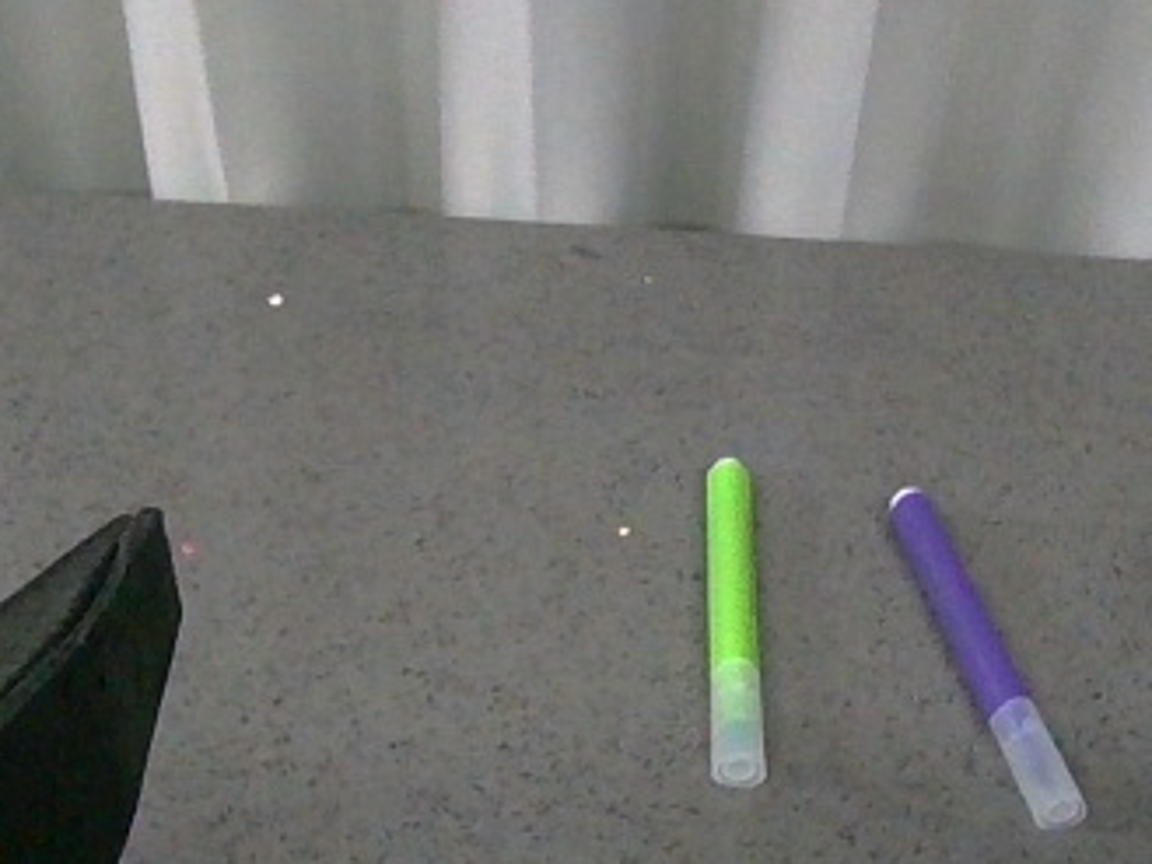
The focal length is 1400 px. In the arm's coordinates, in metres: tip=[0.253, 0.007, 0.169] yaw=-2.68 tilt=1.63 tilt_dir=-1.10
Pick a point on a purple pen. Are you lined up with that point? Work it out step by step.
Purple pen: at (982, 645)
Going straight down, the gripper lands: below the picture
Error right in the picture ≈ 0.121 m
Error up in the picture ≈ 0.261 m
Picture right, in the arm's axes = (cos(yaw), sin(yaw)) = (cos(-2.68), sin(-2.68)) = (-0.895, -0.445)
Picture up, in the arm's axes = (-sin(yaw), cos(yaw)) = (0.445, -0.895)
Move = error right × picture right + error up × picture up = 0.121 × (-0.895, -0.445) + 0.261 × (0.445, -0.895) = (0.008, -0.287) m
Goal = tip + move = (0.253, 0.007) + (0.008, -0.287) = (0.261, -0.280) m
Length of the move = √(0.008² + (-0.287)²) = 0.287 m
Lined up (within 0.02 m)? 0.287 ≥ 0.02, so no
